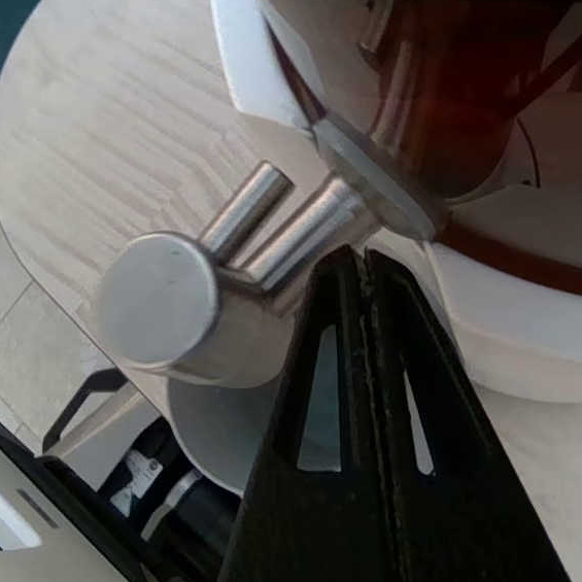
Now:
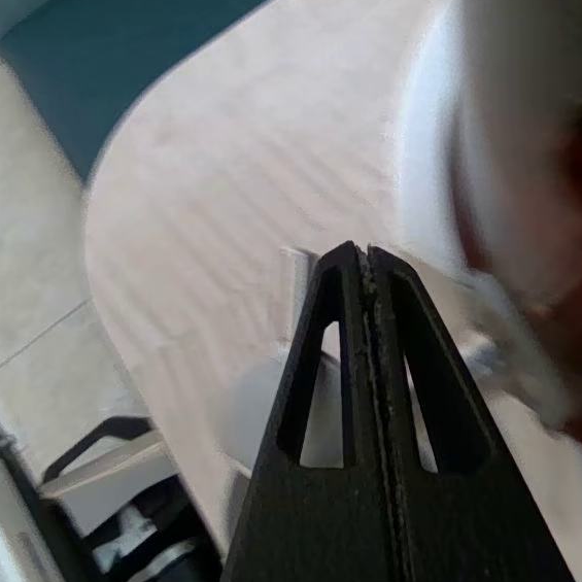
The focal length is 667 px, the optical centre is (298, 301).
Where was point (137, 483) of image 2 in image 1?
[132, 430]
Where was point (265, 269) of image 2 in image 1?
[179, 183]
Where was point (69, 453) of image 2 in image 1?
[62, 417]
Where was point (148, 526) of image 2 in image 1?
[155, 466]
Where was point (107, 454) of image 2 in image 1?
[98, 409]
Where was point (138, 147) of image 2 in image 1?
[25, 93]
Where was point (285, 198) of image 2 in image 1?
[181, 107]
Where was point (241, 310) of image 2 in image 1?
[164, 227]
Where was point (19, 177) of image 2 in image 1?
out of view
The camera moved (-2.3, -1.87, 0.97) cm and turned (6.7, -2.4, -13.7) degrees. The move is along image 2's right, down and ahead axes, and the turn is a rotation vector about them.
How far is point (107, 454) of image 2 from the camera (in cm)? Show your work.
Match in image 1: (98, 409)
Lens distortion: small
Without the rotation = (98, 409) rotated by (-6.7, 2.4, 13.7) degrees = (95, 440)
Disparity in y = 440 - 454 = -14 px
Pixels from centre = 440 - 301 = 139 px
Depth = (focal length × move down - pixels from centre × move ahead) / disparity = (667 × (-1.87) - 139 × 0.97) / (-14) = (-1247.29 - 134.83) / (-14) = -1382.12 / (-14) = 98.7 cm
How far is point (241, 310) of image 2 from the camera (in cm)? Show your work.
Match in image 1: (164, 227)
Lens distortion: small
Without the rotation = (164, 227) rotated by (-6.7, 2.4, 13.7) degrees = (205, 279)
Disparity in x = 205 - 241 = -36 px
Pixels from centre = 205 - 298 = -93 px
Depth = (focal length × move right - pixels from centre × move ahead) / disparity = (667 × (-2.3) - (-93) × 0.97) / (-36) = (-1534.1 - (-90.21)) / (-36) = -1443.89 / (-36) = 40.1 cm
